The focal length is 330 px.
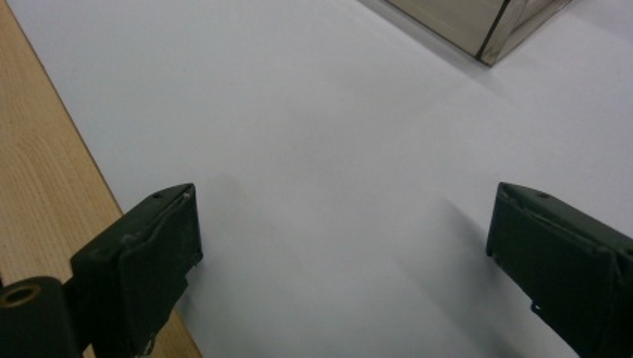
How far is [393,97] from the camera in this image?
132 mm

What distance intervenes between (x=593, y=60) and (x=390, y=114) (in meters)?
0.09

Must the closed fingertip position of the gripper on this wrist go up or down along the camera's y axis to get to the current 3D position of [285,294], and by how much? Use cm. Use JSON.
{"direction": "down", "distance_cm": 2.9}

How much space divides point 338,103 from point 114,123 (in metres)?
0.09

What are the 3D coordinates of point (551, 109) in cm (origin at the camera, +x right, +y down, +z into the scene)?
(9.2, -2.7, 12.6)

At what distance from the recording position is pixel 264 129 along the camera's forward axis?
127 millimetres

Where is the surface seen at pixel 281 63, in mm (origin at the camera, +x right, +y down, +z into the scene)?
(-15, -51, 143)

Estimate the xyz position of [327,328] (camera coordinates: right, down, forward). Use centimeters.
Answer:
(0.3, 4.5, 9.6)

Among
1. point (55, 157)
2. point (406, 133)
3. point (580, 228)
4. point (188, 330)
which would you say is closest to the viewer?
point (580, 228)

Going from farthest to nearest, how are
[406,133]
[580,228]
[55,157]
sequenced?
[55,157] → [406,133] → [580,228]

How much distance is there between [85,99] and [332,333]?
5.40 inches

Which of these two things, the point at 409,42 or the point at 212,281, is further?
the point at 409,42

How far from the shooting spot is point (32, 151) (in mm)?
148

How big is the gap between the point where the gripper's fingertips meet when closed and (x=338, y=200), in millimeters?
2

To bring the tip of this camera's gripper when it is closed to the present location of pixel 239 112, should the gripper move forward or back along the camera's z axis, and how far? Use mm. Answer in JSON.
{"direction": "forward", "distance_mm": 19}

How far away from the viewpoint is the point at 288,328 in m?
0.10

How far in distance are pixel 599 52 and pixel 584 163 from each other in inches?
2.36

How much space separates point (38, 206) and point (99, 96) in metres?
0.05

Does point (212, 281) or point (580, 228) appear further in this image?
point (212, 281)

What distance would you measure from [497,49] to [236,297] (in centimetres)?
13.6

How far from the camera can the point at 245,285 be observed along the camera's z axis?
10.2 cm

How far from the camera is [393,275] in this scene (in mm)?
102

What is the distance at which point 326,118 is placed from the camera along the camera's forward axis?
0.13 metres

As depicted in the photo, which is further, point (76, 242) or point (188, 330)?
point (76, 242)

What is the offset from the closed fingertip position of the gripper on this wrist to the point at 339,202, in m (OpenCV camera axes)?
(-0.001, 0.002, 0.000)

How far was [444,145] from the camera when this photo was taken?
0.12m

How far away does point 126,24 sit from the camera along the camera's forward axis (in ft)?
0.52
